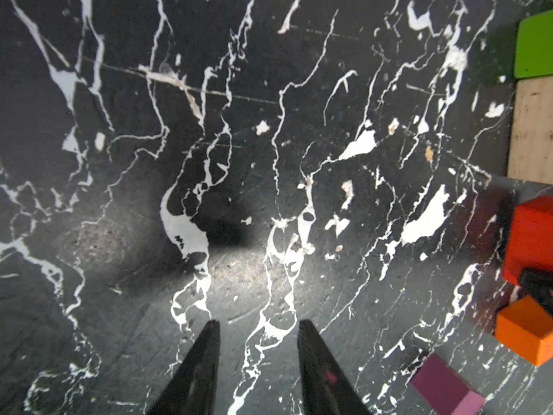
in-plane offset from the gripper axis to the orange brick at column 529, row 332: Right by 212 millimetres and down by 81 millimetres.
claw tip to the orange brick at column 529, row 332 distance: 235 millimetres.
